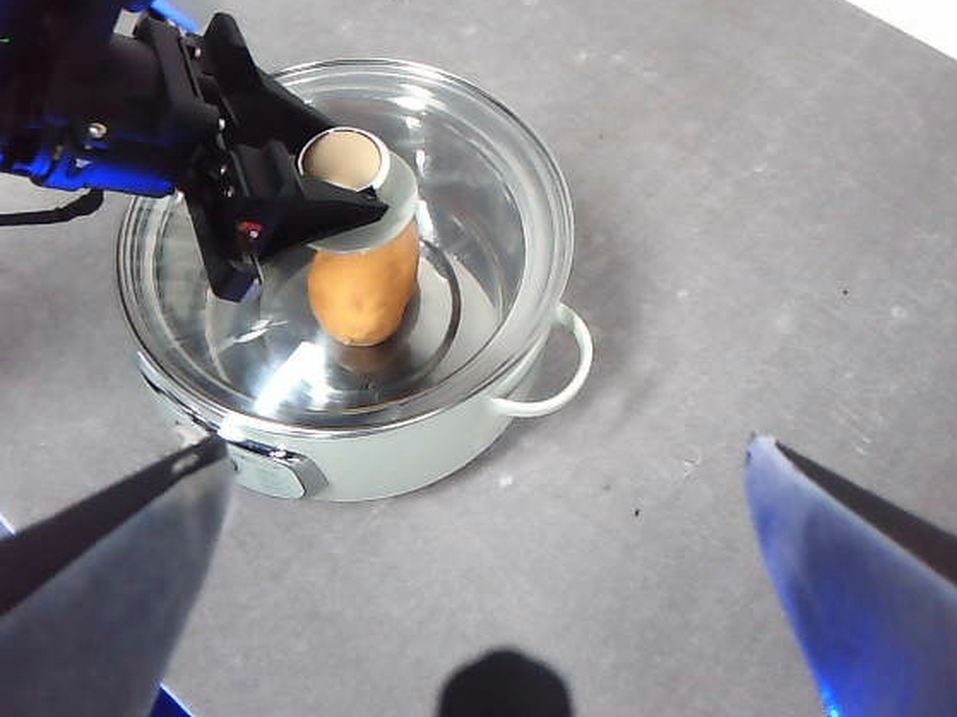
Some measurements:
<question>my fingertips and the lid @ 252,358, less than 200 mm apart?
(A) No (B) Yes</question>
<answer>A</answer>
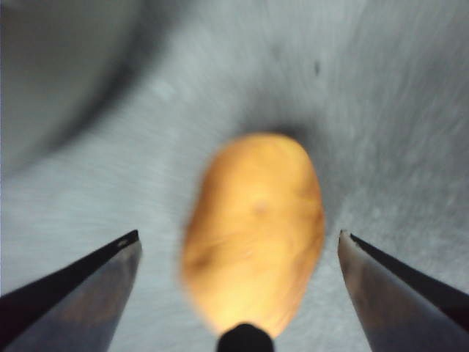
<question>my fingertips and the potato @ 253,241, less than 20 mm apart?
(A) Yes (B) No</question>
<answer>A</answer>
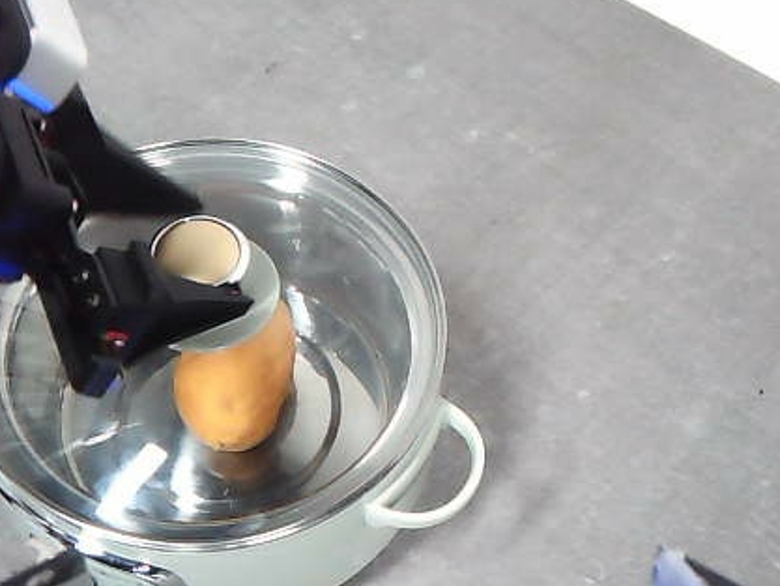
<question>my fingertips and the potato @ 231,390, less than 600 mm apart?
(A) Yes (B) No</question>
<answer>A</answer>
